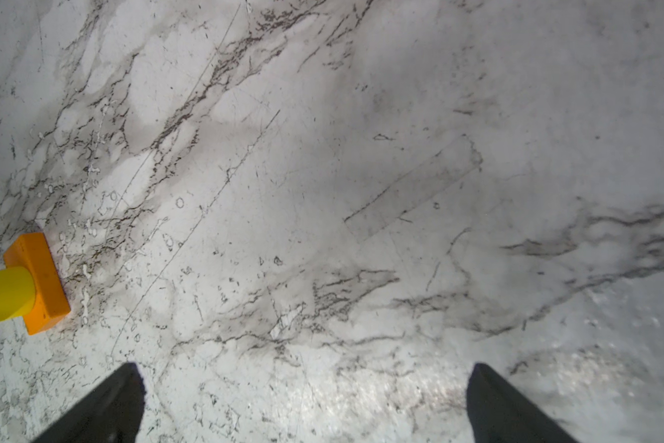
The yellow cylinder at (3, 291), left or right of the fingertips, and how much (cm)? Answer: Left by 18.3 cm.
What is the projected distance from the fingertips to the yellow cylinder at (3, 291) along the approach direction (cm)? Answer: 9.6 cm.
